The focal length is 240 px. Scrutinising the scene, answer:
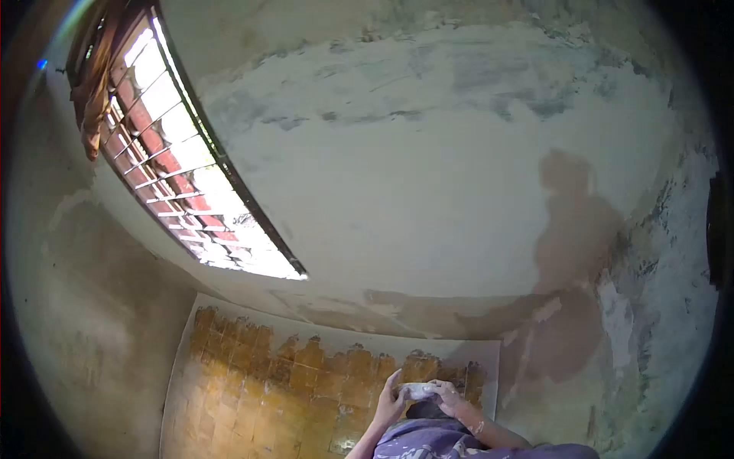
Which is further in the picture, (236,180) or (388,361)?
(388,361)

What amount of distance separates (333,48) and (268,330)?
192.4 cm

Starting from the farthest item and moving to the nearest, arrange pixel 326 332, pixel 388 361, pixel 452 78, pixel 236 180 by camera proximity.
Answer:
pixel 326 332, pixel 388 361, pixel 236 180, pixel 452 78

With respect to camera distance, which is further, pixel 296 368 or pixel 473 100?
pixel 296 368

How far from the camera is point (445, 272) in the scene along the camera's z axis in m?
0.688

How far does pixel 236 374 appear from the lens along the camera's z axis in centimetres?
140.3

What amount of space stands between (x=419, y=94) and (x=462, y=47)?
0.098 metres

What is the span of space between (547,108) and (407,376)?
158.5cm

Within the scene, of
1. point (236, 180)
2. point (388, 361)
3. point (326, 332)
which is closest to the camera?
point (236, 180)

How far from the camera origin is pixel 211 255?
1.105m

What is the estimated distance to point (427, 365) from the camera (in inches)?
53.63

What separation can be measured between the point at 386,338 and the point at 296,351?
687 millimetres

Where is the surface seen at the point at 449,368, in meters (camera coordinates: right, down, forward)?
(0.550, 0.922, 1.311)

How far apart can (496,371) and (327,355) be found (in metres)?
1.203

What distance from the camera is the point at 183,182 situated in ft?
2.181

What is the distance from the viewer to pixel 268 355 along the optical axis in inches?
61.06

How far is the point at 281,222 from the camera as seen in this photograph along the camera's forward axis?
2.053 feet

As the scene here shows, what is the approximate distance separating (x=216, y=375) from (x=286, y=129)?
6.767 feet

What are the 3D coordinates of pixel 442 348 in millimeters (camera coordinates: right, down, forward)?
(533, 832, 1464)

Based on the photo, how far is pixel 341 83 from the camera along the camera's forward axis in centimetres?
29.2

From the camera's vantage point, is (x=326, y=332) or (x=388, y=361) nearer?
(x=388, y=361)

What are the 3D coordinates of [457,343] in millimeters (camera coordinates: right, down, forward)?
(648, 811, 1469)

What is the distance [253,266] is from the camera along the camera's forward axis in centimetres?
99.7
